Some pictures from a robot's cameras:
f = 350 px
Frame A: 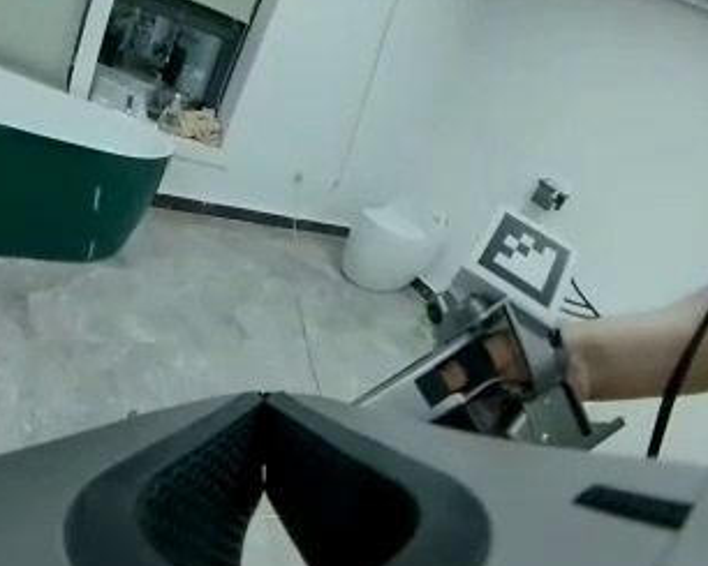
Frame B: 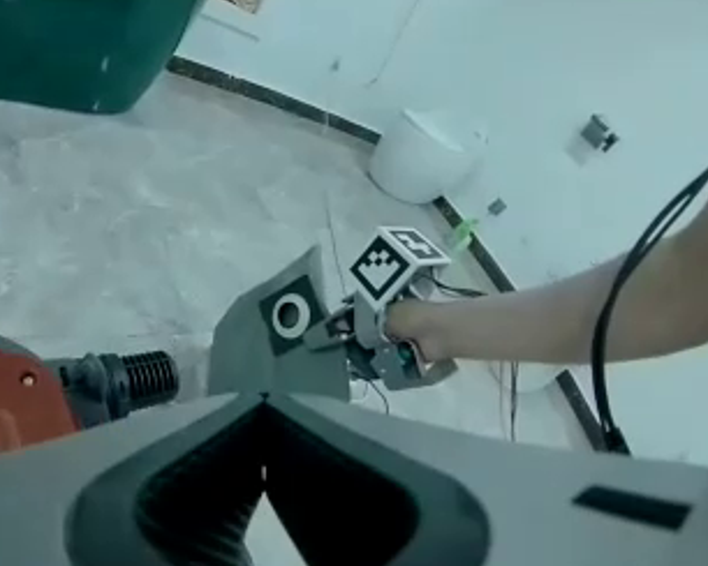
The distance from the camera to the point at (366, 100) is 2.16 m.
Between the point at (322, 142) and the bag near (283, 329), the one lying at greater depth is the point at (322, 142).
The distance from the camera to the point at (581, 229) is 1.90 m.
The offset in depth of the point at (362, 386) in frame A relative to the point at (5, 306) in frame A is 0.74 m.
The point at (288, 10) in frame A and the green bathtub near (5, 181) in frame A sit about 1.58 m from each other.
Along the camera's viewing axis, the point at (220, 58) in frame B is 1.47 m out.
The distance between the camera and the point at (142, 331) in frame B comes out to 0.65 m.
